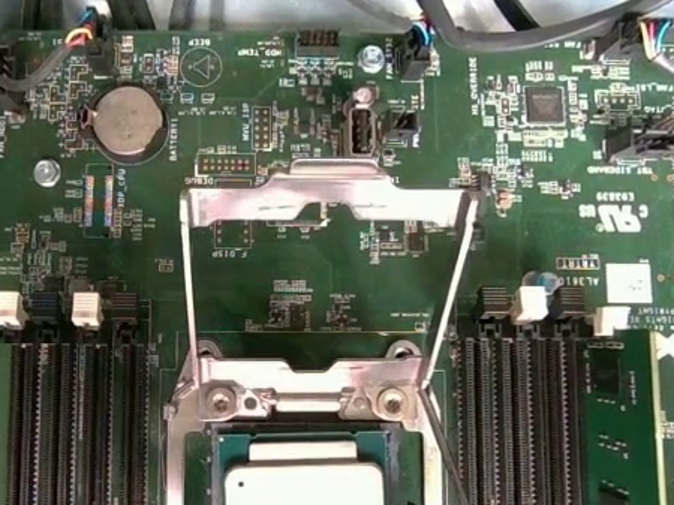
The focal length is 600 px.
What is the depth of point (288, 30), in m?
0.18
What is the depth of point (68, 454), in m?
0.16
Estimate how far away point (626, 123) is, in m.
0.17
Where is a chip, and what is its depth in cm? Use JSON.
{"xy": [544, 99], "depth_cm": 17.5}
